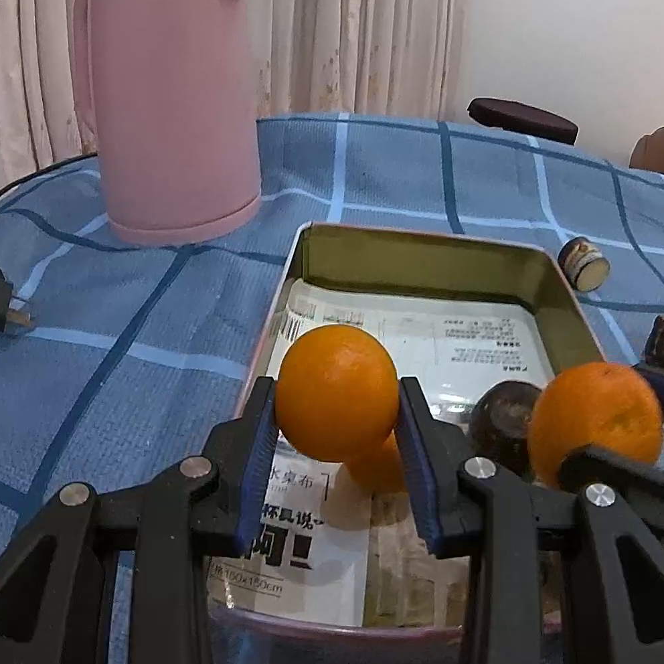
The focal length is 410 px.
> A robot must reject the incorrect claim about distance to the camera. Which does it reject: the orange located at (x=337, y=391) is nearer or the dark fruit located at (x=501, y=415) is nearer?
The dark fruit is nearer.
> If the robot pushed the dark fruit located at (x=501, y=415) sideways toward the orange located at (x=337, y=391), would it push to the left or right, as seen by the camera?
Left.
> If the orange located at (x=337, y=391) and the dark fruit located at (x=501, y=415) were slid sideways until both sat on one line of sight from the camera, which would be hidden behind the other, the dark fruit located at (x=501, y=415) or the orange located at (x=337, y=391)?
The dark fruit.
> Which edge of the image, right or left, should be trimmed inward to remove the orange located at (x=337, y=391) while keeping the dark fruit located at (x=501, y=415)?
Left.
